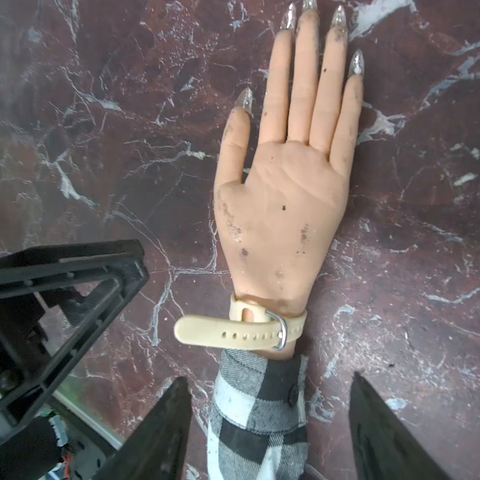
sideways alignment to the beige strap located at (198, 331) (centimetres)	3.6 left
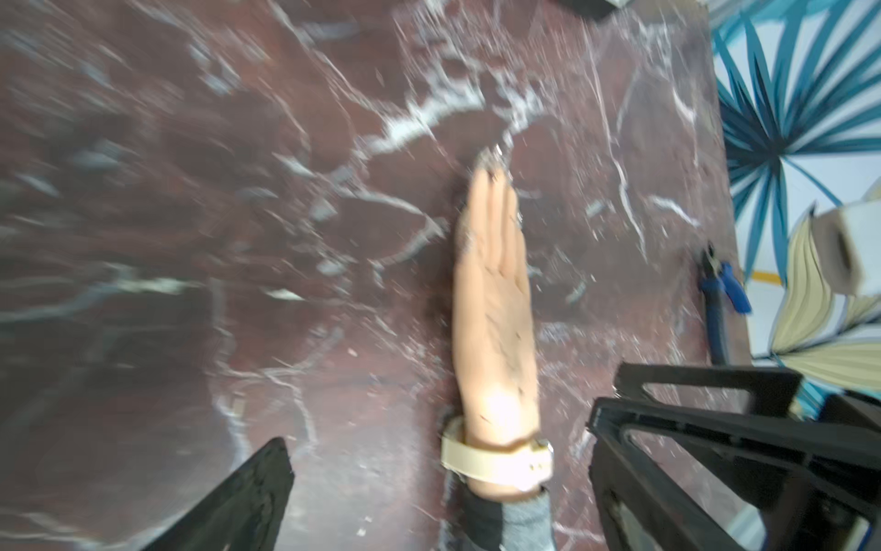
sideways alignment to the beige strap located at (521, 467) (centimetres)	4.5 right
